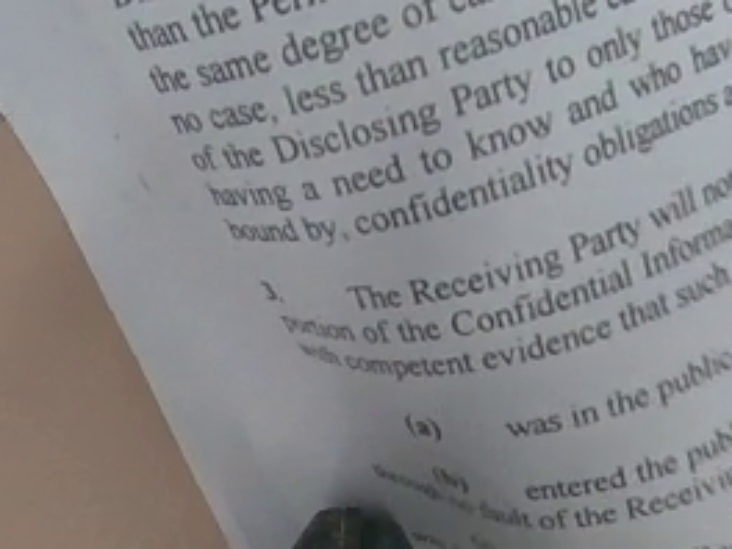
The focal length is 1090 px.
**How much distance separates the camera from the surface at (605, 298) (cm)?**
Around 13.1 centimetres

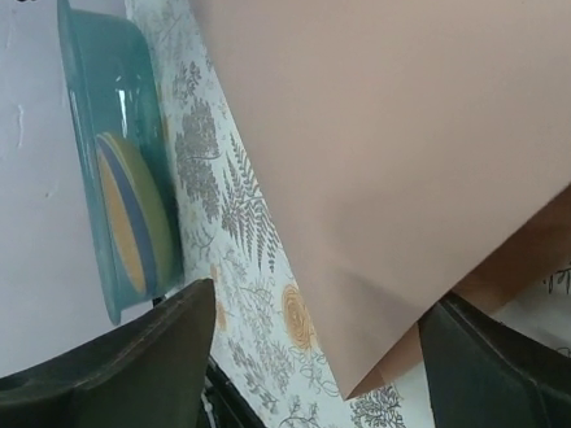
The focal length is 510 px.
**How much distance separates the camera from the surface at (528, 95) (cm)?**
Around 11.7 centimetres

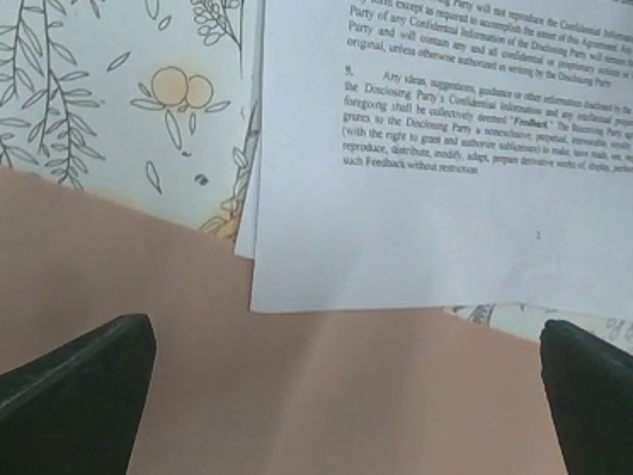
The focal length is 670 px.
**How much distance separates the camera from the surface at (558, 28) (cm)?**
Around 22.6 centimetres

